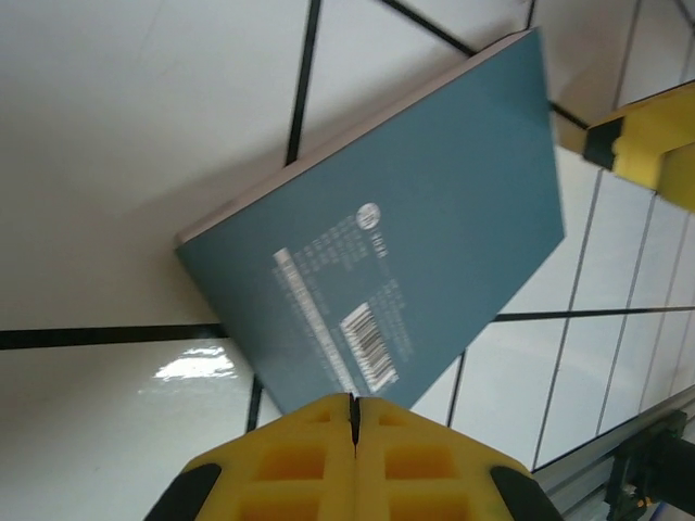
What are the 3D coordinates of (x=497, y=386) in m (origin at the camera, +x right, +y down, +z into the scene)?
(0.076, 0.062, 0.213)

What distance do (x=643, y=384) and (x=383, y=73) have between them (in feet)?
1.30

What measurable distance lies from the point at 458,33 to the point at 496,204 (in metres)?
0.06

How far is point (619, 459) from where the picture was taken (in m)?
0.37

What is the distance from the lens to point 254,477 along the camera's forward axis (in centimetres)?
6.3

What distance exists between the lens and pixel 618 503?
372mm

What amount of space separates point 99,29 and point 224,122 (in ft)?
0.10

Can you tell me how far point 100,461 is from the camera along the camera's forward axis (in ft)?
0.33

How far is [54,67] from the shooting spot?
0.08 meters

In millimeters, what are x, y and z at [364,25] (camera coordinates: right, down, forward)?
(5, -69, 124)

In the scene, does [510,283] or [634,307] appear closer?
[510,283]

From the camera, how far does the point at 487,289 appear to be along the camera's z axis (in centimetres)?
16.4

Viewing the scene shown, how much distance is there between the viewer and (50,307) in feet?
0.29

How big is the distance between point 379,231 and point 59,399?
0.09 m

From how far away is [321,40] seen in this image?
11.6 centimetres

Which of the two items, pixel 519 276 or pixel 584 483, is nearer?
pixel 519 276

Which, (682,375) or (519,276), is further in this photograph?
(682,375)
